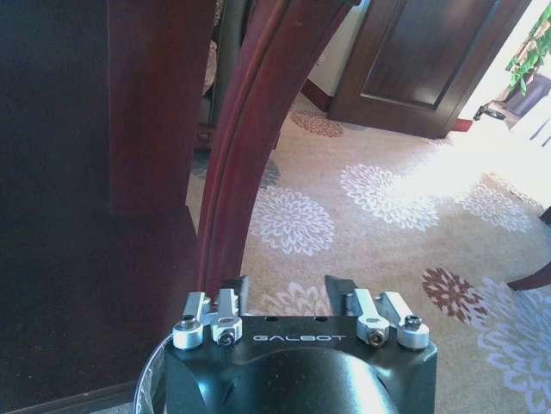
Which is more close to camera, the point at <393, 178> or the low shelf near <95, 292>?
Between the point at <393, 178> and the low shelf near <95, 292>, the one that comes first in depth is the low shelf near <95, 292>.

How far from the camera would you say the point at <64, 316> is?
In camera coordinates, the point at <64, 316> has a depth of 59.3 centimeters.

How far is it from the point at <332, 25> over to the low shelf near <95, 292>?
The point at <332, 25> and the low shelf near <95, 292> sit about 61.7 centimeters from each other.

